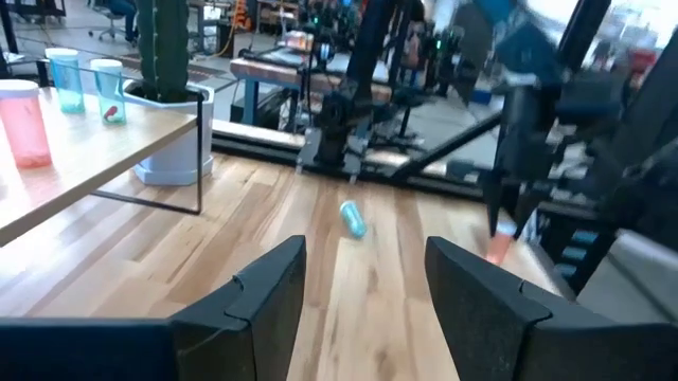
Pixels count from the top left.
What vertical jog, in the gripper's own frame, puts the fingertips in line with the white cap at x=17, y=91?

Up by 4.1 cm.

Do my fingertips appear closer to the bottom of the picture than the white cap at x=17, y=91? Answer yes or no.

Yes.

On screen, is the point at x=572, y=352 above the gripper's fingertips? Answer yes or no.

No.

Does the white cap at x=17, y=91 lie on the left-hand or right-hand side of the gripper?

Left.

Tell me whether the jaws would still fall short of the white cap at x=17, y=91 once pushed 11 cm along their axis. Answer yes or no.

Yes.

